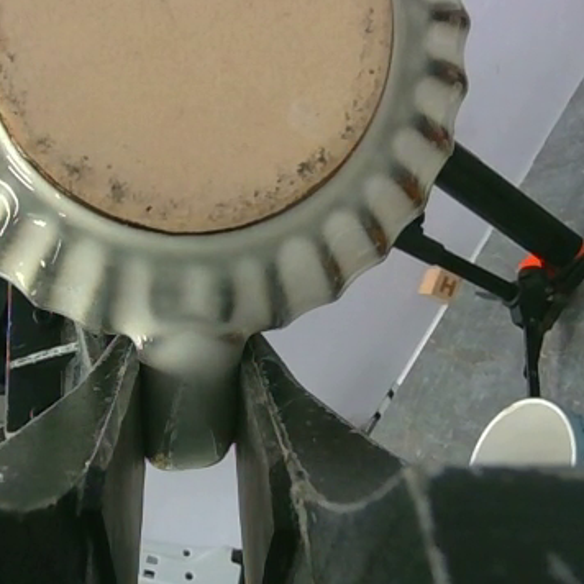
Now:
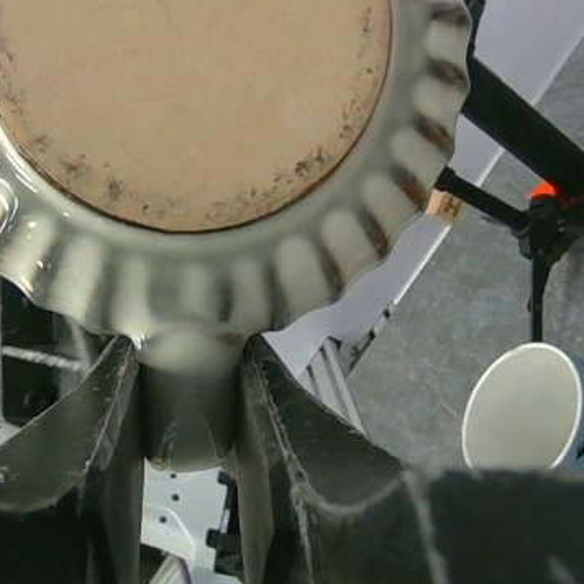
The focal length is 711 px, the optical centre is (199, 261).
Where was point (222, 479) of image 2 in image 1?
[235, 557]
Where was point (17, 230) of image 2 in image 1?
moved
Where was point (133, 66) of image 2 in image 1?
moved
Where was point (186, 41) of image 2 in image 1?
moved
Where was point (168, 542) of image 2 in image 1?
out of view
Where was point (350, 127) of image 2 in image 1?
moved
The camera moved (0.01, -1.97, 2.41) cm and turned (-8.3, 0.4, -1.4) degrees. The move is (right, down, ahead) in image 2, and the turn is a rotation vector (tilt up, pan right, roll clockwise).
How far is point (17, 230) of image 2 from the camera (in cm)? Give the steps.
Match in image 1: it moved, so can't triangulate
Depth ≈ 10.7 cm
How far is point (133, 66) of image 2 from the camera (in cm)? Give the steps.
Match in image 1: it moved, so can't triangulate
Depth ≈ 10.4 cm
